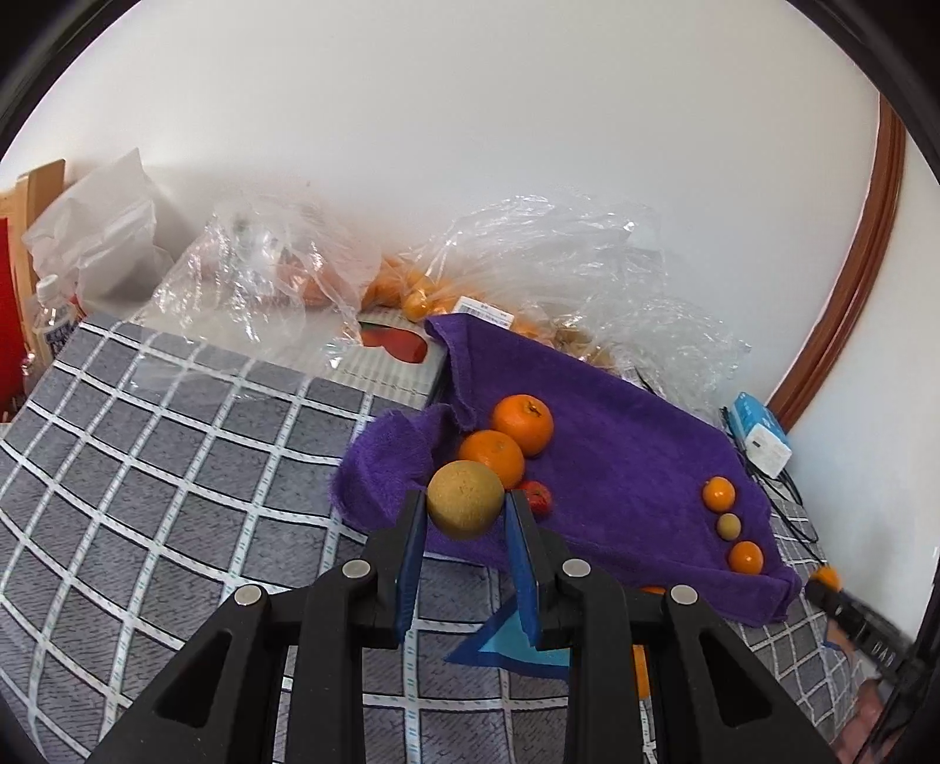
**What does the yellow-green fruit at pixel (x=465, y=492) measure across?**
1.0 in

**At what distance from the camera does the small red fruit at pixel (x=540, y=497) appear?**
7.8 in

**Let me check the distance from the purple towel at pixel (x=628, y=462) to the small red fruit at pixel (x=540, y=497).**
5.2 in

